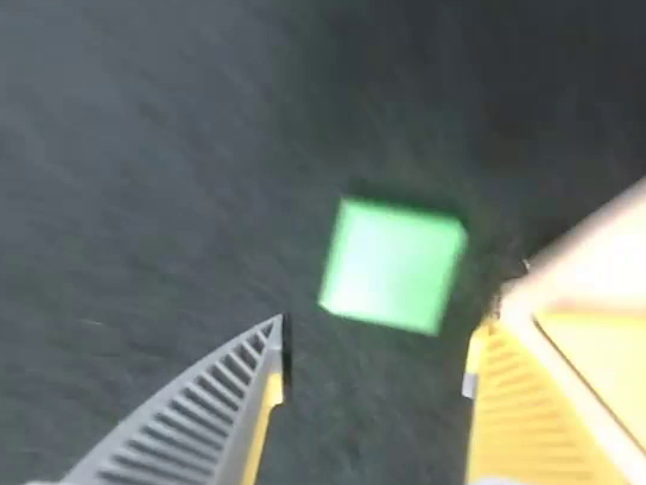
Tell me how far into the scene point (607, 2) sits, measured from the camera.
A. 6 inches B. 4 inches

A.

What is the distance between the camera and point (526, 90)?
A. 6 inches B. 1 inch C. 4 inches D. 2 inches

A.

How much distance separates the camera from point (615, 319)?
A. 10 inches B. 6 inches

B.

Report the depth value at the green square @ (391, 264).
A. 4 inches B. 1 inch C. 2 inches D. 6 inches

D.

